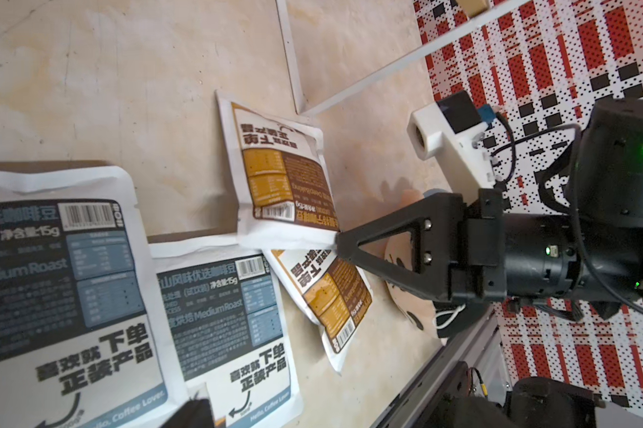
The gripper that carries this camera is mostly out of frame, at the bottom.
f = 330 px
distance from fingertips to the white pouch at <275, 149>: 185 millimeters
